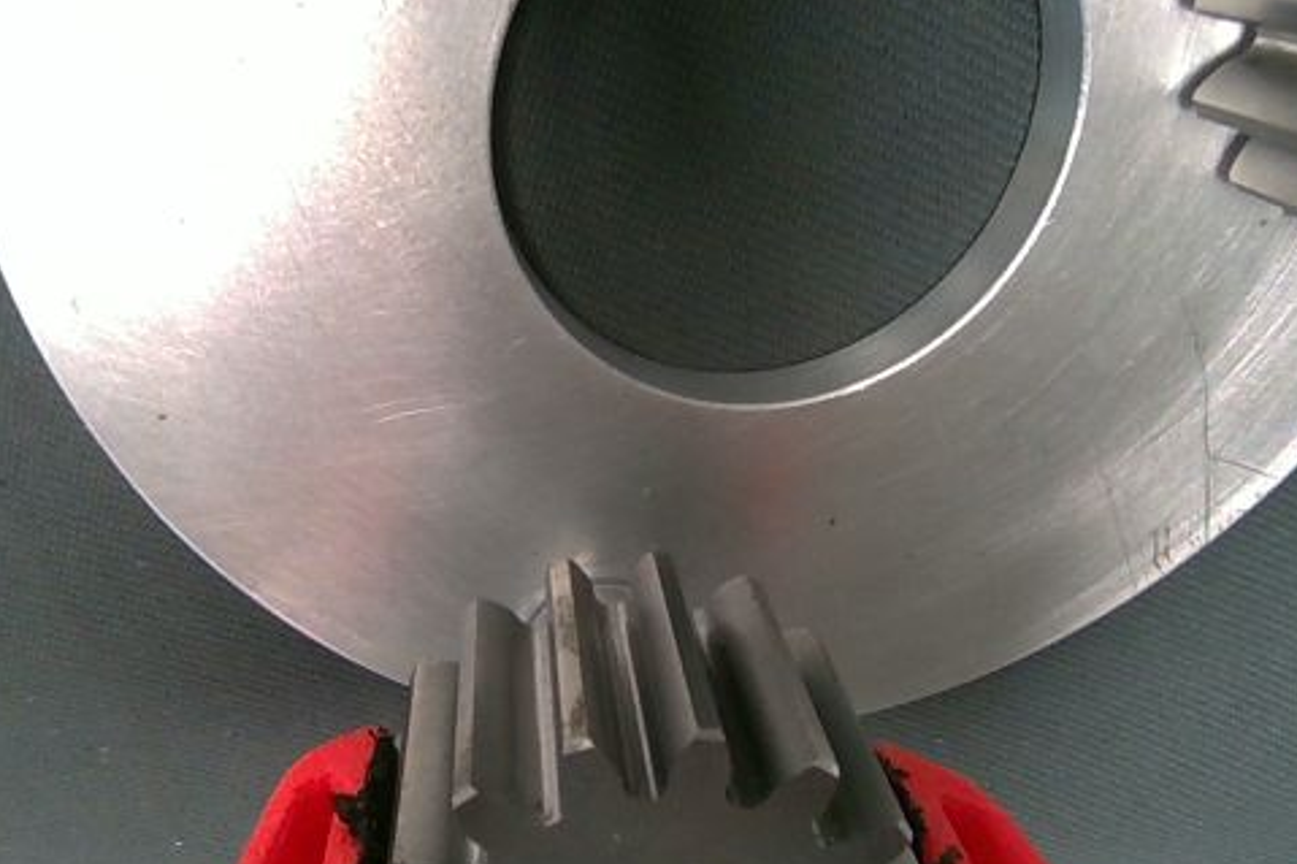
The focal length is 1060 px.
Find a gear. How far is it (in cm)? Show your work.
Pixel: (651, 862)
Opposite edges: (397, 829), (908, 844)
Apparent span = √((908 − 397)² + (844 − 829)²) = 511 px
Real span ≈ 3.6 cm
Depth = focal length × real span / apparent span = 1060 × 3.6 / 511 = 7.5 cm
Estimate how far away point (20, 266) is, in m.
0.092
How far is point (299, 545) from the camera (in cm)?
10.8
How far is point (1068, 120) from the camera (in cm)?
9.3
